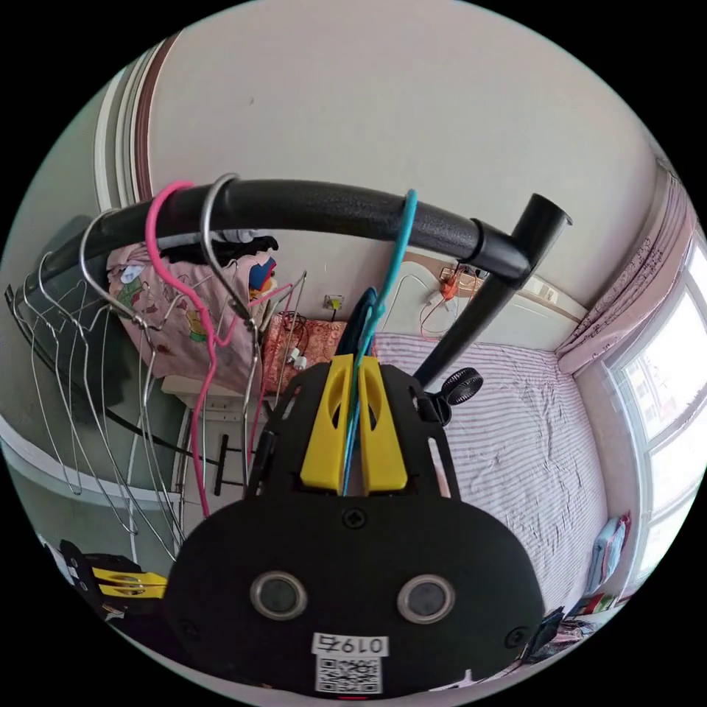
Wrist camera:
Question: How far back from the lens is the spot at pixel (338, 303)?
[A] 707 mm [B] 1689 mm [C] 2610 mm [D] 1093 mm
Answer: [D]

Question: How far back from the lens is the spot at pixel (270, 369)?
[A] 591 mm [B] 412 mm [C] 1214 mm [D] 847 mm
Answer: [D]

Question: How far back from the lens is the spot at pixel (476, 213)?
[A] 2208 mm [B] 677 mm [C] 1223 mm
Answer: [B]

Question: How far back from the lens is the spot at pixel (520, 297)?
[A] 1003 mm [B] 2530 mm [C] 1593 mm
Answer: [A]

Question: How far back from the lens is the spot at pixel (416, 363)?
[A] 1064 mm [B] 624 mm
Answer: [A]

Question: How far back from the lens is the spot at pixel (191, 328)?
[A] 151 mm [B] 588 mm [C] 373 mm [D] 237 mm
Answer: [B]

